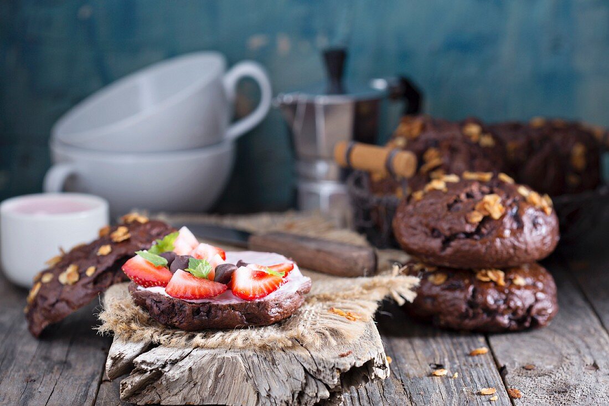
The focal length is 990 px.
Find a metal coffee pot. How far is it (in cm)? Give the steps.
Pixel: (335, 126)
Endpoints: (298, 205), (375, 78)
Size in the image = √((375 - 298)² + (205 - 78)²) = 149 px
Real size ≈ 11.0 cm
Distance from the camera = focal length · real size / size in the image = 990 · 11.0 / 149 = 73.1 cm
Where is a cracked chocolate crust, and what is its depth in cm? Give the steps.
Pixel: (218, 311)
Endpoints: (138, 304), (300, 304)
Size in the image = 300 - 138 = 162 px
Real size ≈ 8.4 cm
Distance from the camera = focal length · real size / size in the image = 990 · 8.4 / 162 = 51.3 cm
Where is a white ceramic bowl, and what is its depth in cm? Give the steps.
Pixel: (166, 107)
Endpoints: (51, 132), (268, 85)
Size in the image = √((268 - 51)² + (132 - 85)²) = 222 px
Real size ≈ 17.0 cm
Distance from the camera = focal length · real size / size in the image = 990 · 17.0 / 222 = 75.8 cm
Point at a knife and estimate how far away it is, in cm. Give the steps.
Pixel: (297, 249)
Endpoints: (175, 225), (376, 266)
Size in the image = √((376 - 175)² + (266 - 225)²) = 205 px
Real size ≈ 12.2 cm
Distance from the camera = focal length · real size / size in the image = 990 · 12.2 / 205 = 58.9 cm
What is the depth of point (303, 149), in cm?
74.7
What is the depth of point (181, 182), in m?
0.74
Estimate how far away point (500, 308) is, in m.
0.57
